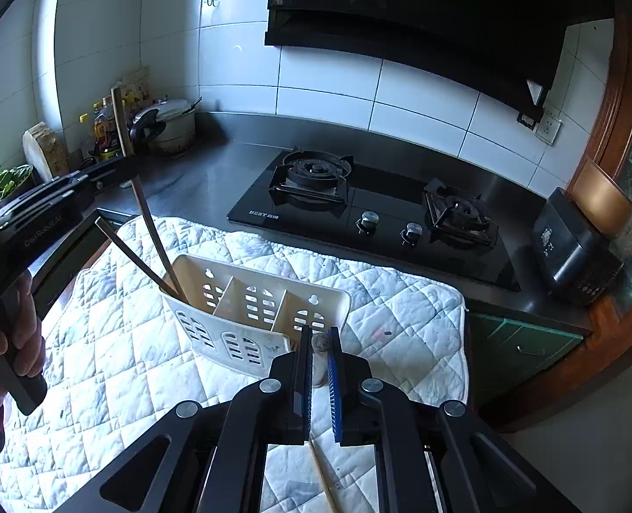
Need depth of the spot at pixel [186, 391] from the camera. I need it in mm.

Close to 293 mm.

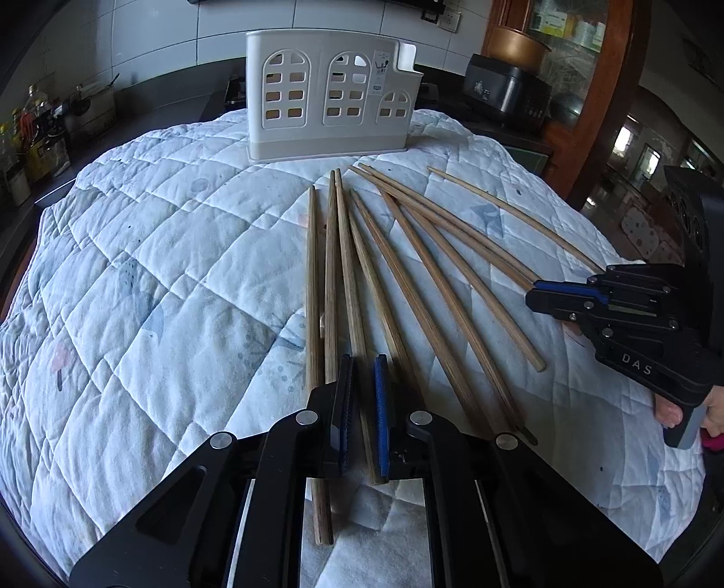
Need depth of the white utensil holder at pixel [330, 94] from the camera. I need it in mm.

Close to 222 mm.

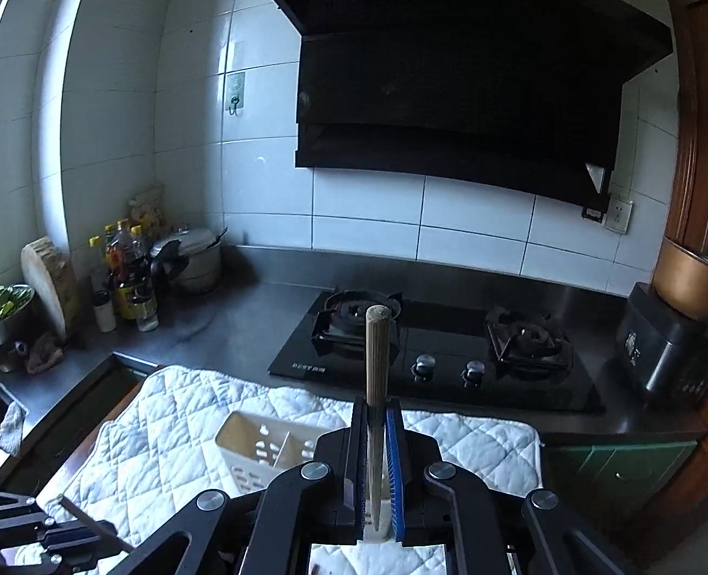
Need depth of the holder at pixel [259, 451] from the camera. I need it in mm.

Close to 357 mm.

